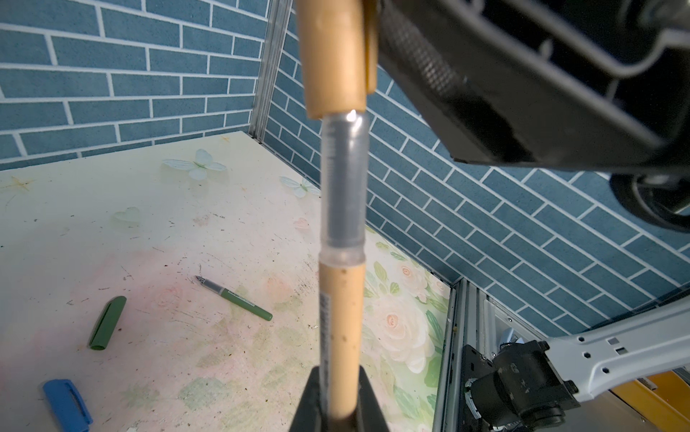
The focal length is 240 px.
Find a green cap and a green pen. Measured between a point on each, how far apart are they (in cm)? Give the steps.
Green cap: pixel (109, 318), depth ≈ 28.1 cm
Green pen: pixel (214, 287), depth ≈ 35.7 cm
Offset across the image ≈ 8.7 cm
Depth offset = 35.7 − 28.1 = 7.6 cm
Total distance = √(offset across the image² + depth offset²) = √(8.7² + 7.6²) = 11.6 cm
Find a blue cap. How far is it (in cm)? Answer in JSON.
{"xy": [68, 405], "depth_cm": 22.5}
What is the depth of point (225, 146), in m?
0.614
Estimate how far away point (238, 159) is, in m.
0.598
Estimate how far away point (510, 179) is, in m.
0.517
